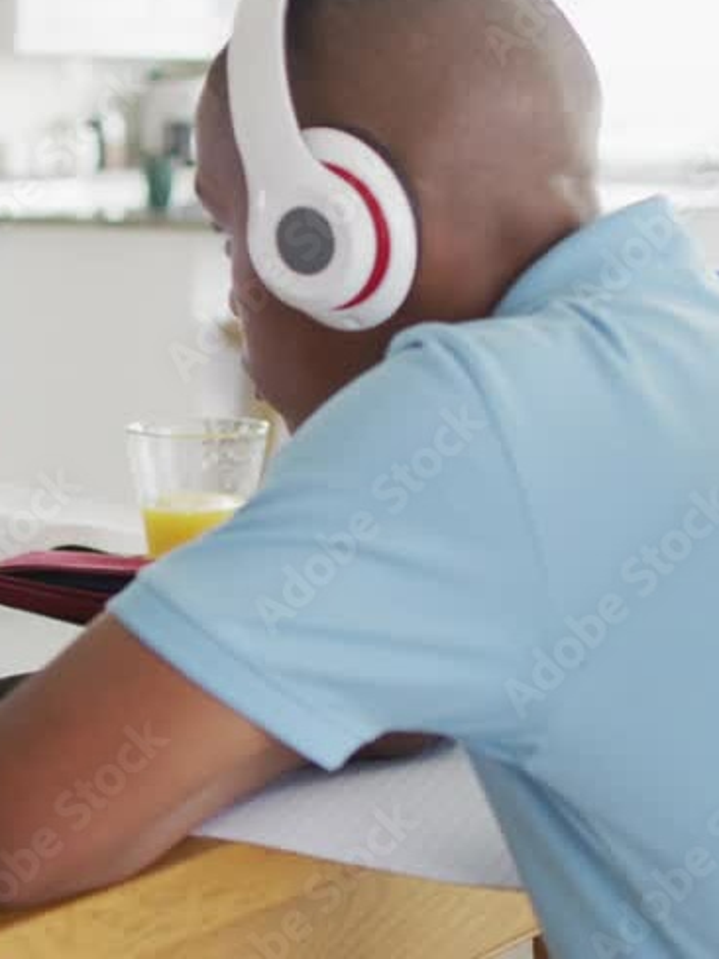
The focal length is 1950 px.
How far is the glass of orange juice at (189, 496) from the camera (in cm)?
137.1
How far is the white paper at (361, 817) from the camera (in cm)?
96.2
